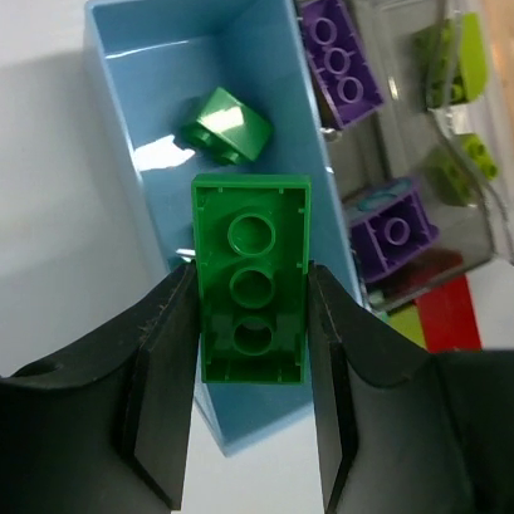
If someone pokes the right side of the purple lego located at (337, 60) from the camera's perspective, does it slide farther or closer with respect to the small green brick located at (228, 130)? closer
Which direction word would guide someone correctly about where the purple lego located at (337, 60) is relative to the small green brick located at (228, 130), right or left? right
